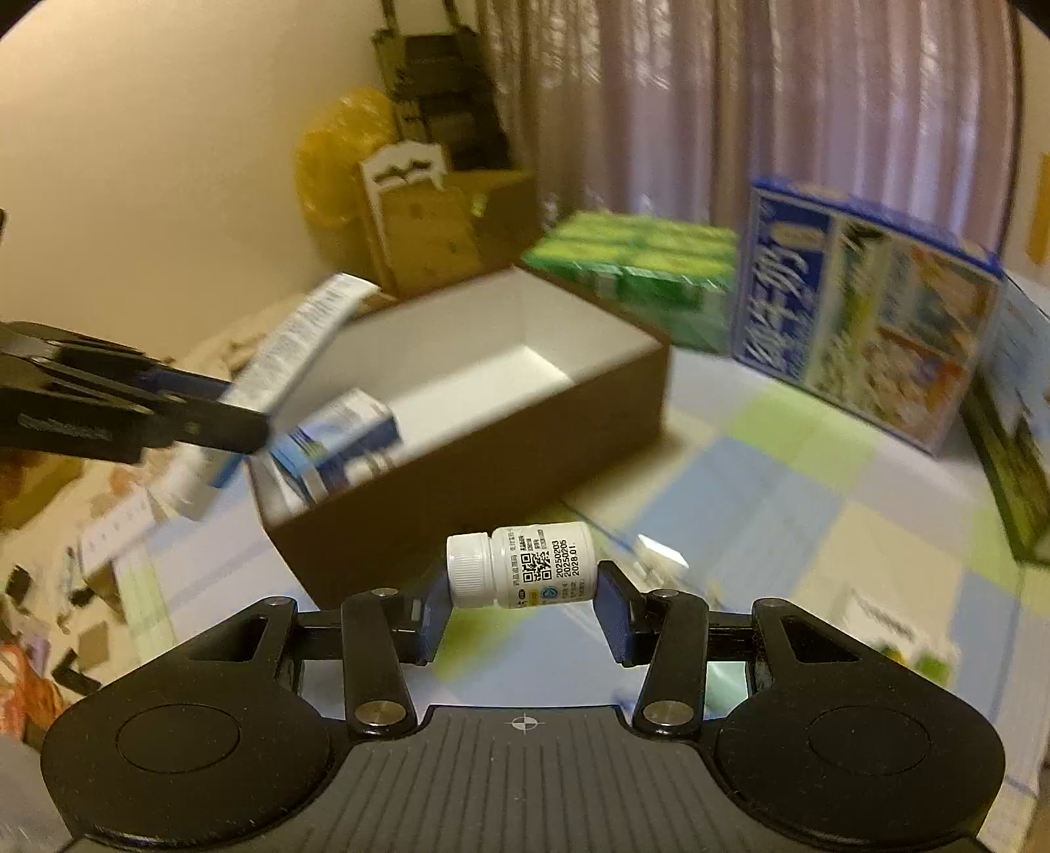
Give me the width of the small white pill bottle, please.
Approximately 2.3 centimeters.
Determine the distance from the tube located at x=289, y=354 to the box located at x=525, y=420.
Approximately 17.7 centimeters.
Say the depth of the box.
Approximately 33.8 centimeters.
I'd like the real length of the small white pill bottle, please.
Approximately 4.1 centimeters.
